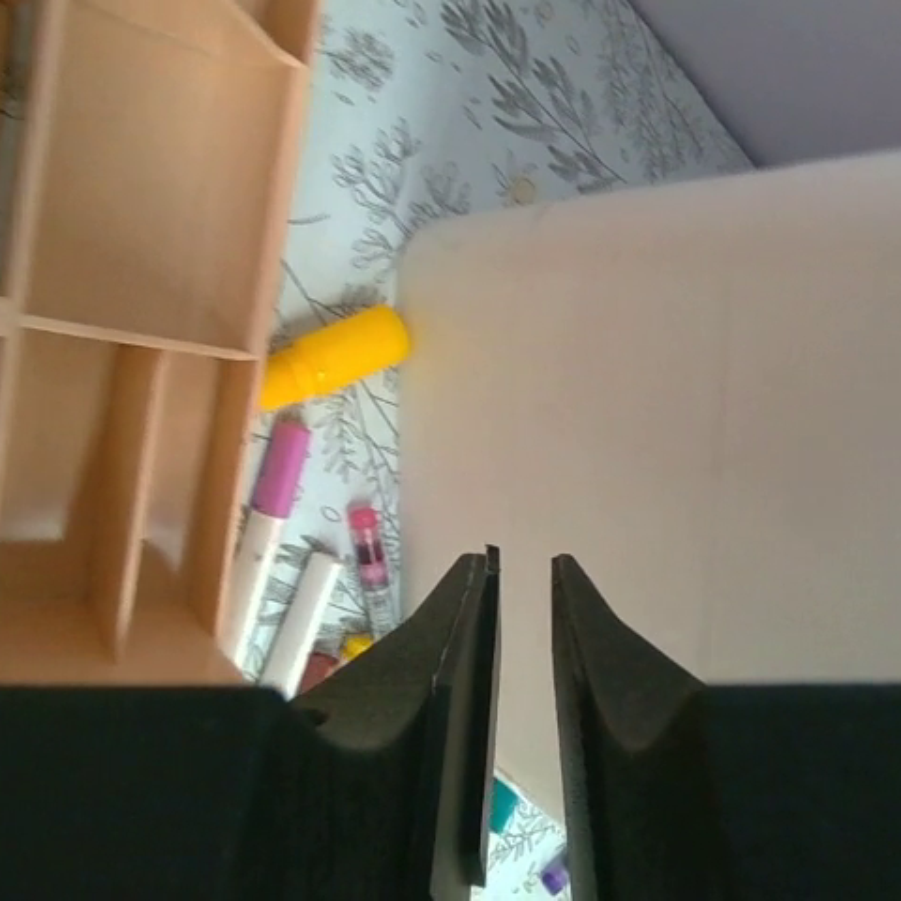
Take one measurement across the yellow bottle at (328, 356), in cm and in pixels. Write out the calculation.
Real size ≈ 2.0 cm
Endpoints: (317, 330), (342, 387)
Size in pixels = √((342 − 317)² + (387 − 330)²) = 62 px
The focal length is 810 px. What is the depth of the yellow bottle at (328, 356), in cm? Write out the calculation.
Depth = focal length × real size ÷ size in pixels = 810 × 2.0 ÷ 62 = 26.1 cm
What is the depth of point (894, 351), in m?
0.14
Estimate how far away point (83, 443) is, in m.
0.23
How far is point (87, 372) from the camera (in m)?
0.22
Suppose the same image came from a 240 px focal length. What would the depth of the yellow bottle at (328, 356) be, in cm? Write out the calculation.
Depth = focal length × real size ÷ size in pixels = 240 × 2.0 ÷ 62 = 7.7 cm
